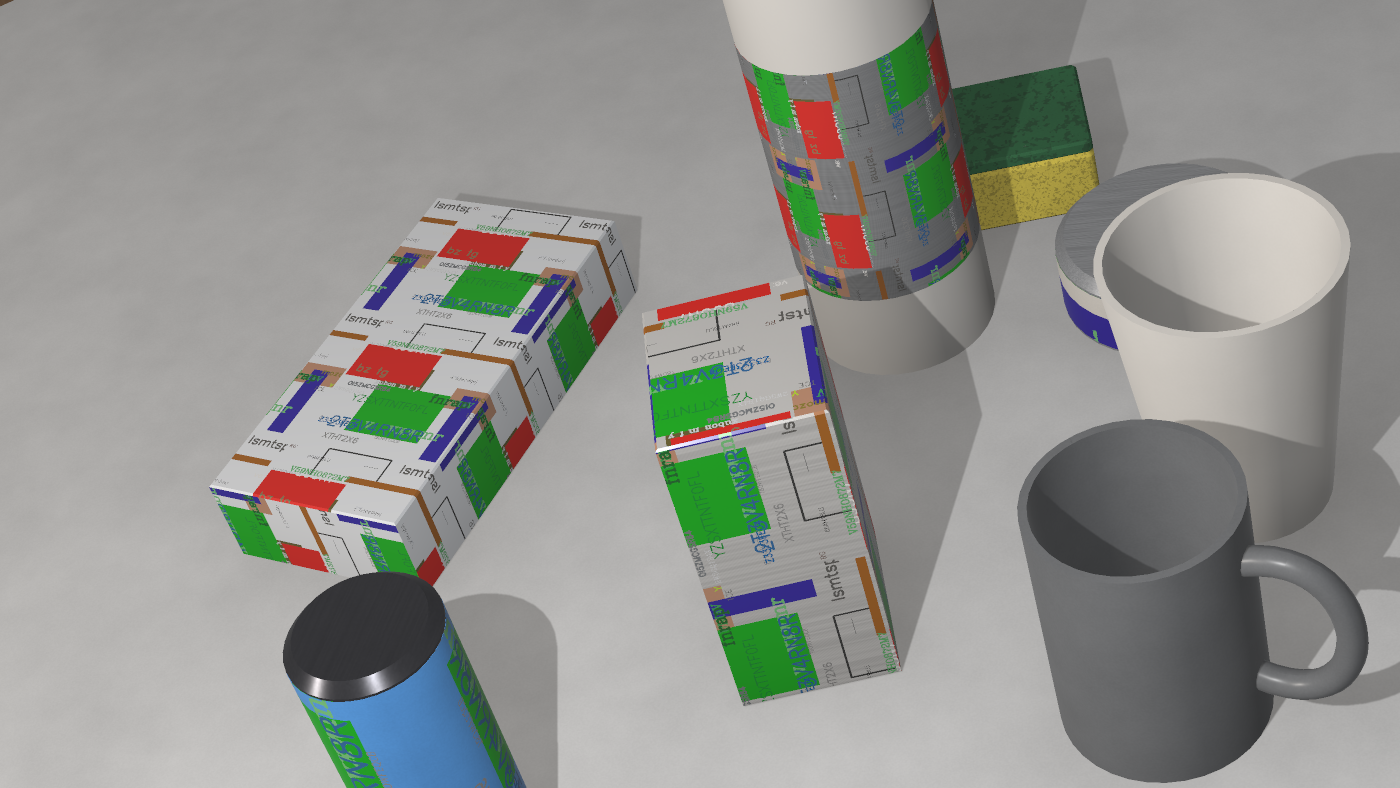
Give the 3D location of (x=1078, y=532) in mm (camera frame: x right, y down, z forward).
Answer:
(127, 46, 836)

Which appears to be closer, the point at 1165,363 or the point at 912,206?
the point at 1165,363

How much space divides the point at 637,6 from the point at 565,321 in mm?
273

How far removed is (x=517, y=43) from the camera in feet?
4.109

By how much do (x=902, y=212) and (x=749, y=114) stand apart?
224 millimetres

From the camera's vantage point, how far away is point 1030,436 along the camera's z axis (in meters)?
0.960

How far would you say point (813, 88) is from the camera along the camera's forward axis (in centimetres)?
91.2

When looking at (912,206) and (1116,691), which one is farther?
(912,206)

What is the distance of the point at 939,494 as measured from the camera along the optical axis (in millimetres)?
949

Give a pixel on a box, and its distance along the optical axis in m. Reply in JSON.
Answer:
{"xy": [427, 392], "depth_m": 1.002}

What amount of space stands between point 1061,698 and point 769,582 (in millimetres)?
106

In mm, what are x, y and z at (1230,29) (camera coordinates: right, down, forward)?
(238, -164, 1120)

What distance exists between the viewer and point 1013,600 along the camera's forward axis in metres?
0.901

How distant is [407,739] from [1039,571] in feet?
0.672

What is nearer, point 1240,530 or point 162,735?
point 1240,530

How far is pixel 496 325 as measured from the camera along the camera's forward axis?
1.023 m

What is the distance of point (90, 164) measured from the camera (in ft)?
4.148

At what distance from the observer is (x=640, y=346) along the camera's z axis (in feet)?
3.463
